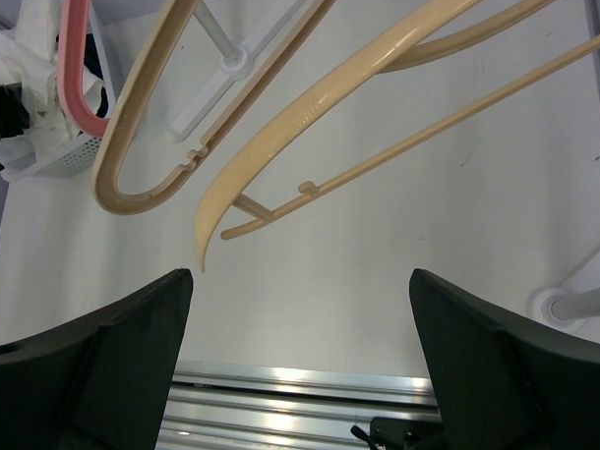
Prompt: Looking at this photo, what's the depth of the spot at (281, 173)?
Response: 0.635 m

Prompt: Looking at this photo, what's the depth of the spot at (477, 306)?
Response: 0.102 m

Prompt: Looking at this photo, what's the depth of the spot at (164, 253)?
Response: 0.671 m

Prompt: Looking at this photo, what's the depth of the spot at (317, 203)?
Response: 0.603 m

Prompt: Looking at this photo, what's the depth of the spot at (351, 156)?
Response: 0.603 m

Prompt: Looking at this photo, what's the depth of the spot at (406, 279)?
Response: 0.534 m

